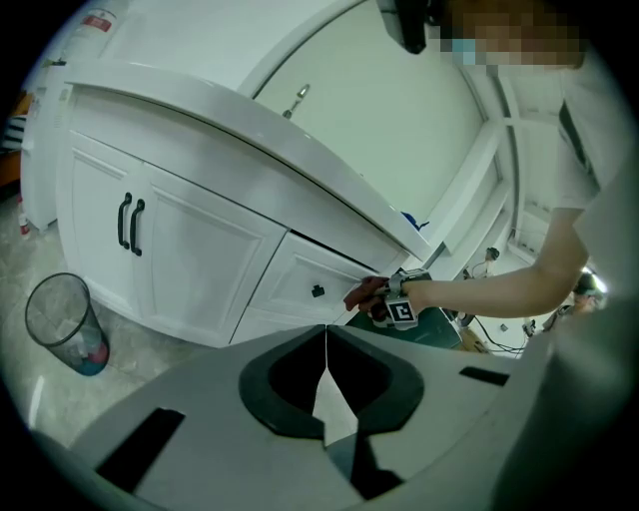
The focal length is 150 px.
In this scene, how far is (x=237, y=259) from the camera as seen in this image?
0.270m

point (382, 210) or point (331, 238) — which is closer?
point (382, 210)

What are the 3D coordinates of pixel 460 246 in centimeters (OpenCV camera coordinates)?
(159.7, -10.0, 136.3)

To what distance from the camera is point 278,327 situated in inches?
16.40

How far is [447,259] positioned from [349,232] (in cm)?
182.4

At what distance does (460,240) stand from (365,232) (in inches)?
70.72

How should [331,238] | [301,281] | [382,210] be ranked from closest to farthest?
[382,210] → [331,238] → [301,281]

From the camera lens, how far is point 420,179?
2.893 feet

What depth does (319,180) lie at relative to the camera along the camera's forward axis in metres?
0.198

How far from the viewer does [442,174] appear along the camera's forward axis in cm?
89.1

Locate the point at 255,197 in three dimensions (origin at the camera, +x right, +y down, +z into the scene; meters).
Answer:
(-0.106, -0.093, 0.221)

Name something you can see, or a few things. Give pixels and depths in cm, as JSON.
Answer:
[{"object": "white panelled sink cabinet", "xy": [200, 268], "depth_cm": 25.6}]

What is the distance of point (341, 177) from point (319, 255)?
16.2 cm

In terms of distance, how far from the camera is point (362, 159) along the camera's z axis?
2.459 ft

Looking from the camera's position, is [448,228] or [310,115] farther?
[448,228]

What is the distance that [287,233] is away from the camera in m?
0.271

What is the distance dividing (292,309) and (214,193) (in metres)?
0.324

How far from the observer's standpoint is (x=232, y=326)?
367 mm
